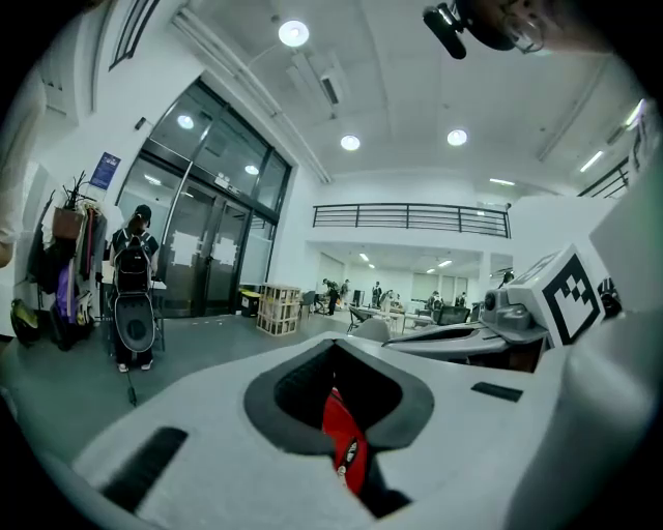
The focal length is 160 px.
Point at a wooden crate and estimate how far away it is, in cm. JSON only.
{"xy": [278, 308], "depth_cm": 249.6}
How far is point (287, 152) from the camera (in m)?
3.597
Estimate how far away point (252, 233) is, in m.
3.396
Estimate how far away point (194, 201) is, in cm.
209.0
